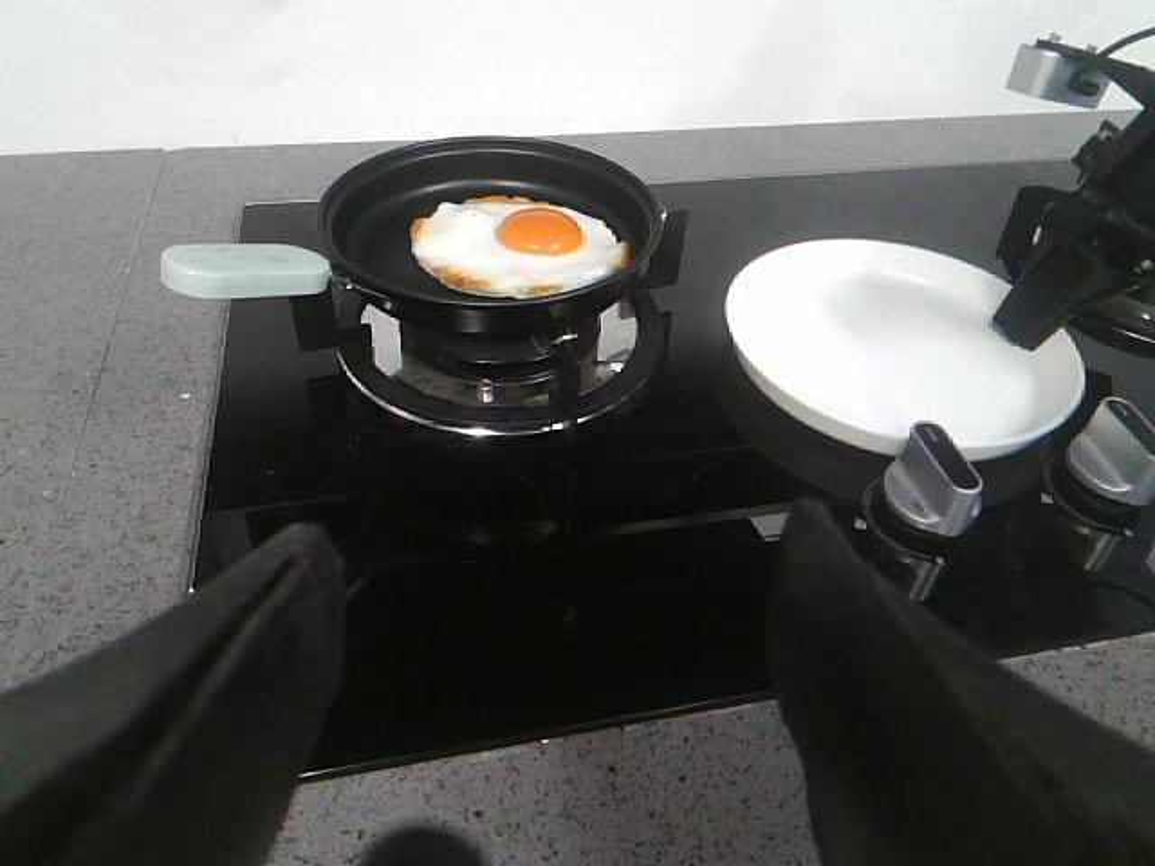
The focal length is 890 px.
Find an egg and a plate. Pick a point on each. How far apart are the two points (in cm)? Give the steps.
Egg: pixel (491, 244), depth ≈ 43.5 cm
Plate: pixel (868, 338), depth ≈ 50.3 cm
Difference in the image plane ≈ 21.0 cm
Depth difference = 50.3 - 43.5 = 6.8 cm
Total distance = sqrt(difference in the image plane^2 + depth difference^2) = sqrt(21.0^2 + 6.8^2) = 22.1 cm
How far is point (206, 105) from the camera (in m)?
0.649
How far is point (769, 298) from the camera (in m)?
0.526
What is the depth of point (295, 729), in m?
0.096
